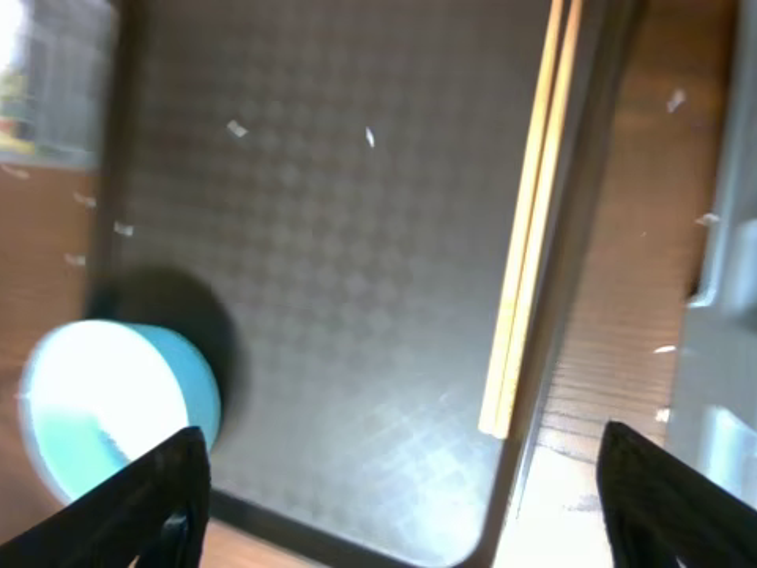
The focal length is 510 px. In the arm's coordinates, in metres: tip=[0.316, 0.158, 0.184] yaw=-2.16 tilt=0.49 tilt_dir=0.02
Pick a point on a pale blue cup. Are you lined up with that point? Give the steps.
Pale blue cup: pixel (117, 384)
Going straight down, the gripper lands at: (511, 338)
Offset right in the picture ≈ -0.253 m
Offset up in the picture ≈ -0.041 m
Picture right, in the arm's axes = (cos(yaw), sin(yaw)) = (cos(-2.16), sin(-2.16)) = (-0.556, -0.831)
Picture up, in the arm's axes = (-sin(yaw), cos(yaw)) = (0.831, -0.556)
Move = offset right × picture right + offset up × picture up = -0.253 × (-0.556, -0.831) + (-0.041) × (0.831, -0.556) = (0.107, 0.233) m
New position = tip + move = (0.316, 0.158) + (0.107, 0.233) = (0.423, 0.391) m
Length of the move = √(0.107² + 0.233²) = 0.256 m
Lined up (within 0.02 m)? 0.256 ≥ 0.02, so no
